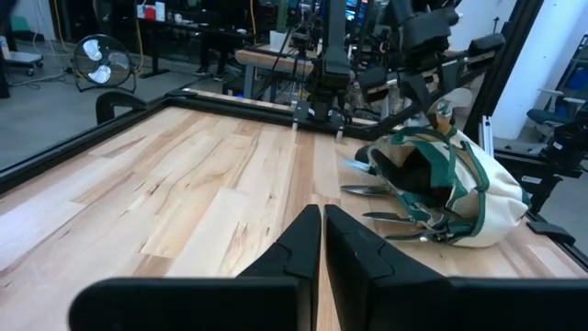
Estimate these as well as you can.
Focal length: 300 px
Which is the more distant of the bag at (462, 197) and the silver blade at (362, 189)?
the silver blade

